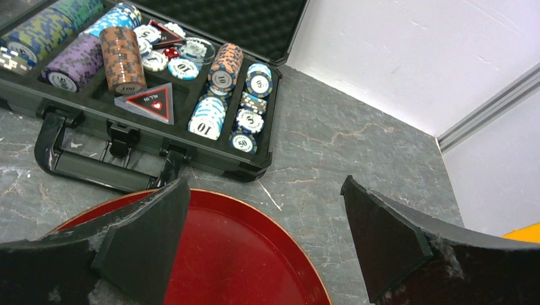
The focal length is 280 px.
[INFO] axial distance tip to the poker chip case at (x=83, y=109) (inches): 5.1
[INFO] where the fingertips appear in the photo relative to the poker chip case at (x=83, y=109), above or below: below
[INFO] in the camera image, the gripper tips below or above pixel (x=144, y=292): above
